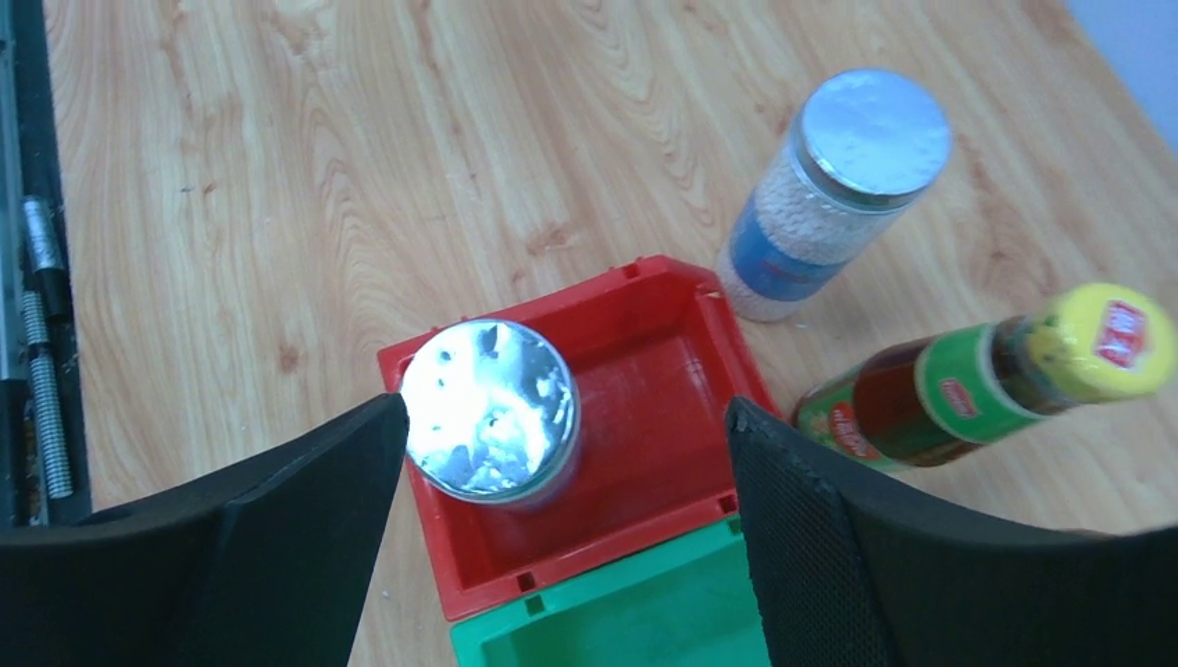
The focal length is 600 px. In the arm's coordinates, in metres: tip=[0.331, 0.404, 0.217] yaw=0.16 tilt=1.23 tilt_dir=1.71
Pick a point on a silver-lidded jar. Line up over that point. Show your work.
Silver-lidded jar: pixel (488, 388)
Where the gripper would land: (557, 437)
Offset right in the image: about -0.022 m
Offset up in the image: about 0.015 m
Image right, in the arm's axes = (cos(yaw), sin(yaw)) = (cos(0.16), sin(0.16)) = (0.987, 0.159)
Image up, in the arm's axes = (-sin(yaw), cos(yaw)) = (-0.159, 0.987)
Move = offset right * image right + offset up * image up = -0.022 * (0.987, 0.159) + 0.015 * (-0.159, 0.987) = (-0.024, 0.011) m
New position = tip + move = (0.331, 0.404) + (-0.024, 0.011) = (0.307, 0.415) m
Length of the move = sqrt((-0.024)^2 + 0.011^2) = 0.026 m
Lined up before moving (within 0.02 m)? 0.026 >= 0.02, so no
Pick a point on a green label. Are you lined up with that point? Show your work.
Green label: pixel (971, 409)
Where the gripper would land: (557, 437)
Offset right in the image: about 0.139 m
Offset up in the image: about 0.011 m
Image right, in the arm's axes = (cos(yaw), sin(yaw)) = (cos(0.16), sin(0.16)) = (0.987, 0.159)
Image up, in the arm's axes = (-sin(yaw), cos(yaw)) = (-0.159, 0.987)
Move = offset right * image right + offset up * image up = 0.139 * (0.987, 0.159) + 0.011 * (-0.159, 0.987) = (0.135, 0.033) m
New position = tip + move = (0.331, 0.404) + (0.135, 0.033) = (0.466, 0.437) m
Length of the move = sqrt(0.135^2 + 0.033^2) = 0.139 m
Lined up (within 0.02 m)? 0.139 >= 0.02, so no
